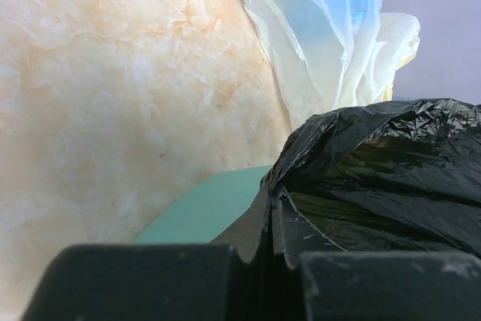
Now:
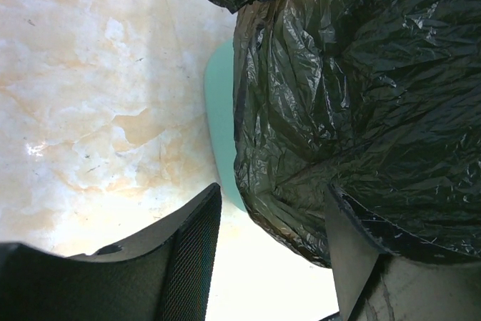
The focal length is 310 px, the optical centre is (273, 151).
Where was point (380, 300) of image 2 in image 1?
on the gripper
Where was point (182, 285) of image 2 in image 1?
on the gripper
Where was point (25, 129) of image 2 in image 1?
out of view
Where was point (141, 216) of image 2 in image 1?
out of view
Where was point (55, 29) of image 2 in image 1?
out of view
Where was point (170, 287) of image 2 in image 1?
on the gripper
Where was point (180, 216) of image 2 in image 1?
on the gripper
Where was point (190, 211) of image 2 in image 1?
on the gripper
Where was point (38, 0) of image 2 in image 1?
out of view
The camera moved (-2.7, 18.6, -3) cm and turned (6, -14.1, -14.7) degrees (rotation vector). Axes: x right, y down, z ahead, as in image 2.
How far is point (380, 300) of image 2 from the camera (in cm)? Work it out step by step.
Match in image 1: it moves with the camera, so can't triangulate
Estimated depth ≈ 7.1 cm
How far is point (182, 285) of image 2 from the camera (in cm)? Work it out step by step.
Match in image 1: it moves with the camera, so can't triangulate
Estimated depth ≈ 8.6 cm
